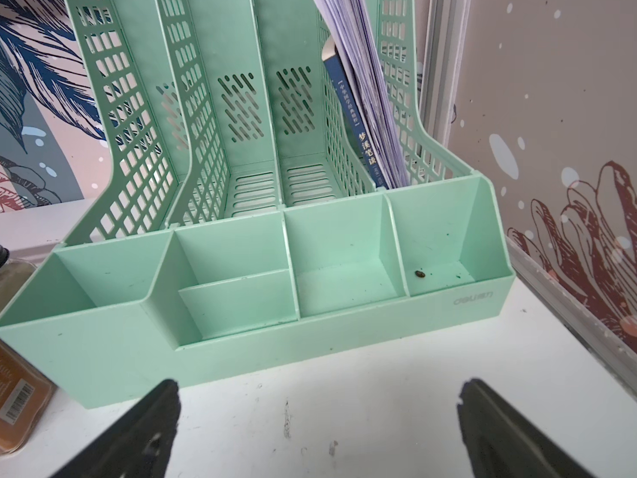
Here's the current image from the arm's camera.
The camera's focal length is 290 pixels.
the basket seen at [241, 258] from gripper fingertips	16 cm.
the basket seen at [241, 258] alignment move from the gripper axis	6 cm to the left, then 4 cm down.
